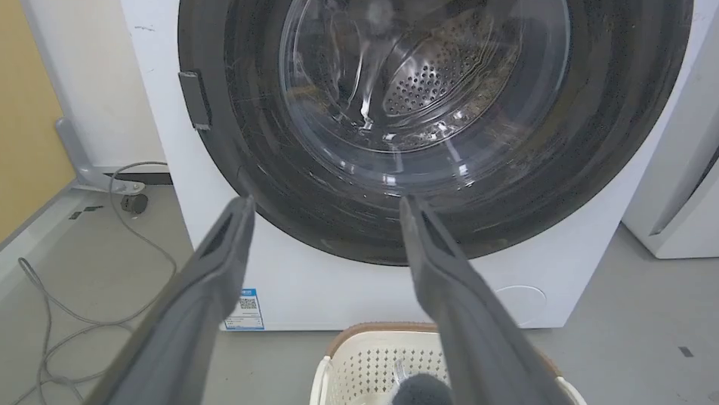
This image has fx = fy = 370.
Question: From where this photo was taken, how far away is point 264,98? Report lengths in centimetres. A rough figure will do. Format: JSON
Answer: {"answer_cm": 40}

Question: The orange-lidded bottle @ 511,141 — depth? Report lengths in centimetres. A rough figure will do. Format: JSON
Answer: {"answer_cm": null}

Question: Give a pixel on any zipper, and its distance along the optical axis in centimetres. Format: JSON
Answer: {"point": null, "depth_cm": null}

Question: Locate a door with one point. Format: JSON
Answer: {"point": [233, 21]}

Question: How far from the camera would you say point 558,117 is? Report lengths in centimetres. A rough figure will do. Format: JSON
Answer: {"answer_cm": 41}

